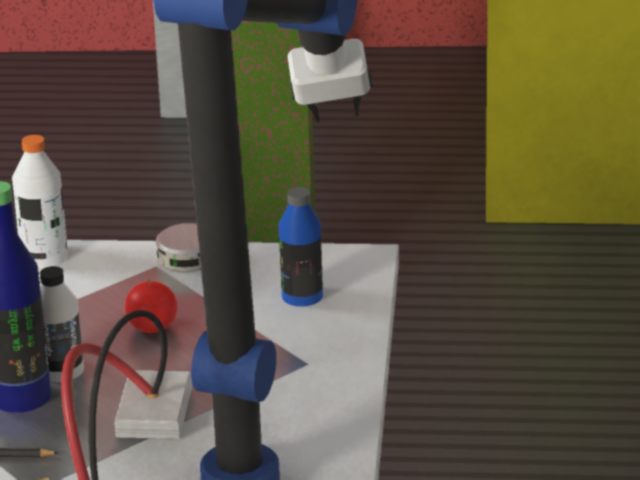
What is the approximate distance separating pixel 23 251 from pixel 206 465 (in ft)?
1.156

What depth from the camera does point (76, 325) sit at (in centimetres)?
291.8

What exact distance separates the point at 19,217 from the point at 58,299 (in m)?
0.311

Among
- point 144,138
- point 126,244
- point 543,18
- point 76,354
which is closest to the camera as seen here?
point 76,354

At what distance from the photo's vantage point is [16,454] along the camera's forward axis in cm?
278.9

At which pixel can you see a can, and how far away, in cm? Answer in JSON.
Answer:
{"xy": [179, 248], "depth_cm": 316.3}

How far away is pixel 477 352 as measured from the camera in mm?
4305

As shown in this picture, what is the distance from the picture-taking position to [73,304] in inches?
114.31

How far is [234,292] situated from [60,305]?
0.403 metres

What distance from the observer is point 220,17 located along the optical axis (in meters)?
2.354

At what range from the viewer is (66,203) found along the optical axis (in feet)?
15.956

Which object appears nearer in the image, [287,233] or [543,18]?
[287,233]

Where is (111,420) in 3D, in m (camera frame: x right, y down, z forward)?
(-0.260, 0.225, 2.859)

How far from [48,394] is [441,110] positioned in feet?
7.977

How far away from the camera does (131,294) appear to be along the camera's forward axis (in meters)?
3.015

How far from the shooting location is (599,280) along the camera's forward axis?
14.837ft

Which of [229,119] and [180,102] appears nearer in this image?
[229,119]

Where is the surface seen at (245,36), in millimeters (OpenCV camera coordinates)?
(-136, -371, 4173)
